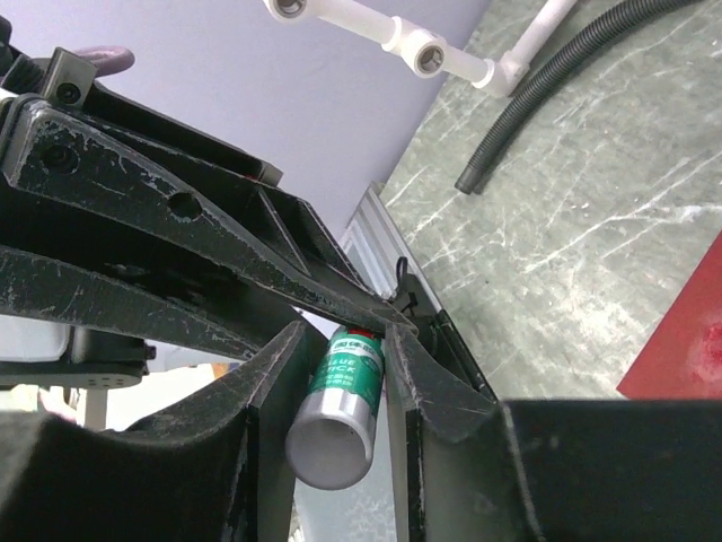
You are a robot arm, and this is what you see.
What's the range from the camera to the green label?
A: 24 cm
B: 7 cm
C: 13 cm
C
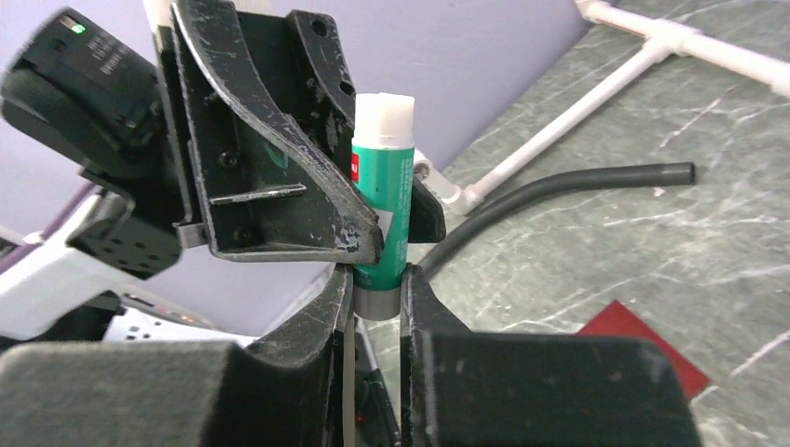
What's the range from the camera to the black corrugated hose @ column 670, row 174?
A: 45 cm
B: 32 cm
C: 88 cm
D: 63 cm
A
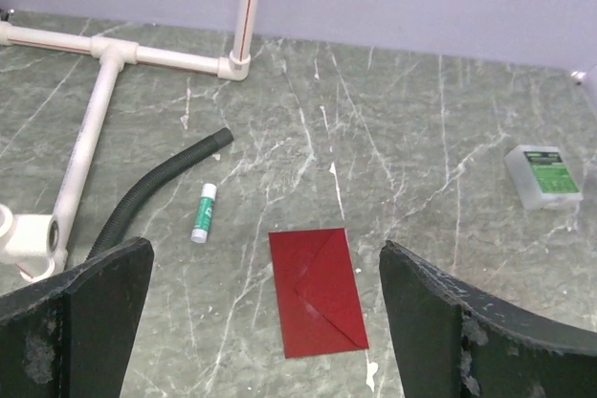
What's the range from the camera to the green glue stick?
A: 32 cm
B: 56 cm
B
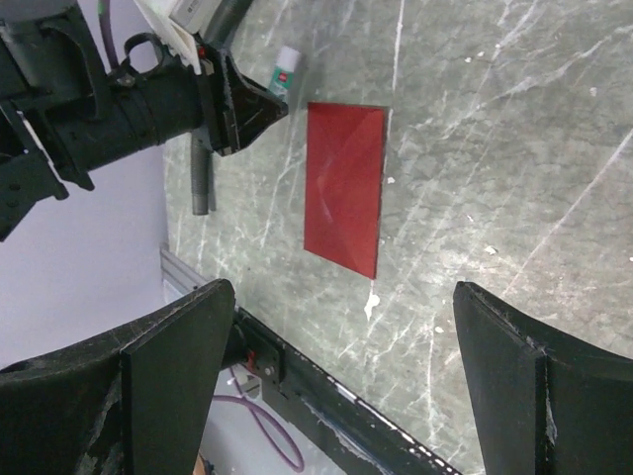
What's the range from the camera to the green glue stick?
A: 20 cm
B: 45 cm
B
